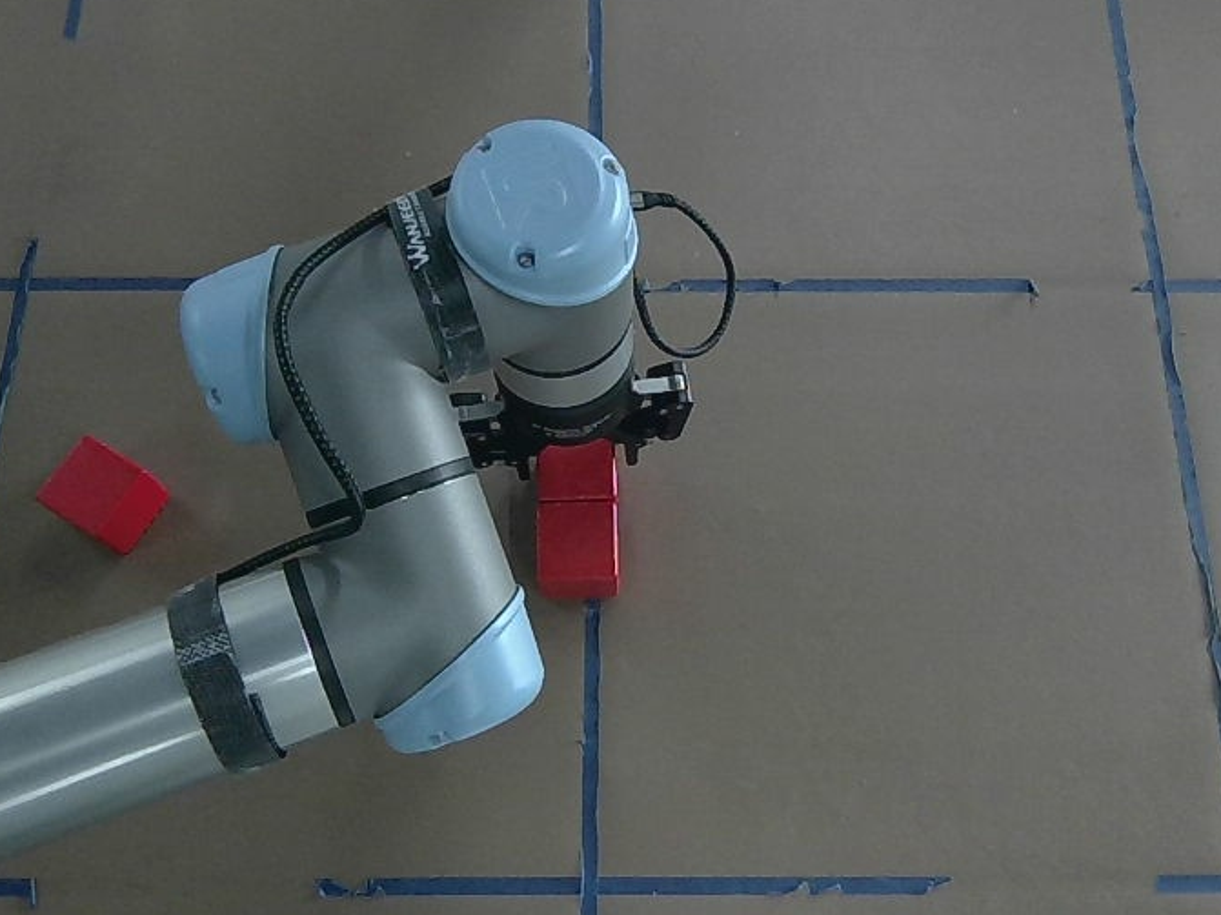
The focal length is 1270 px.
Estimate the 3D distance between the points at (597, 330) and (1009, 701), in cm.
39.8
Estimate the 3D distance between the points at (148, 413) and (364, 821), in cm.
31.2
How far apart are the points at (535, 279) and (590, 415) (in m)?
0.16
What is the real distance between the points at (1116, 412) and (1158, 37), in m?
0.32
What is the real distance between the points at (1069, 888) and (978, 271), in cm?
41.3
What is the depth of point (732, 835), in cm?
76.7
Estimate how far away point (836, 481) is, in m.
0.85
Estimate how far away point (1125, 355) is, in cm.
88.5
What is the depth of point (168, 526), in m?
0.83
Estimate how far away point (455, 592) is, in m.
0.53
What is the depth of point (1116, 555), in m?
0.83
